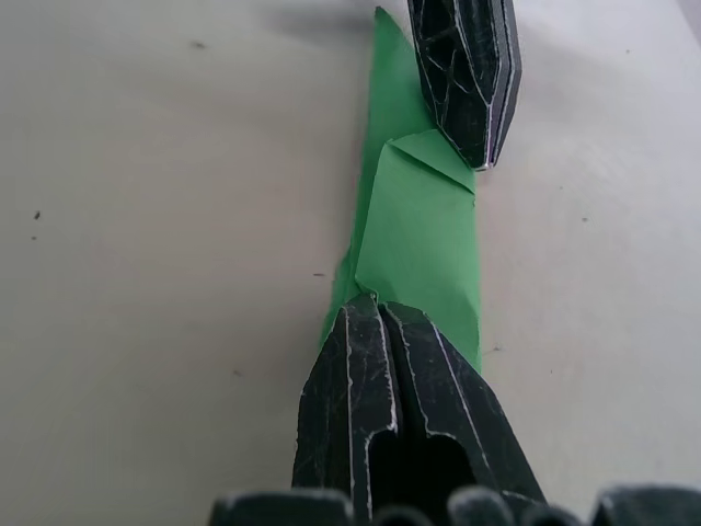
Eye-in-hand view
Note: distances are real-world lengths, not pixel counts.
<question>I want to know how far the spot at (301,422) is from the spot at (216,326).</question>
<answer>4.1 centimetres</answer>
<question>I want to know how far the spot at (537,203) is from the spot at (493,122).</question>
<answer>3.4 centimetres</answer>
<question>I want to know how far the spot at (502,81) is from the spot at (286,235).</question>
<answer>8.0 centimetres</answer>
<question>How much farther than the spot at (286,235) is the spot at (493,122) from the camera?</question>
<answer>2.0 centimetres</answer>
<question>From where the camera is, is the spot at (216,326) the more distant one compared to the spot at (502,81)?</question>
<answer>no</answer>
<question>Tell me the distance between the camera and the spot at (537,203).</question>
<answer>14.6 centimetres</answer>
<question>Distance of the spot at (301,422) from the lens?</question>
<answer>6.2 centimetres</answer>
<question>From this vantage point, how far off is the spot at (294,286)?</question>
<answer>10.5 centimetres</answer>
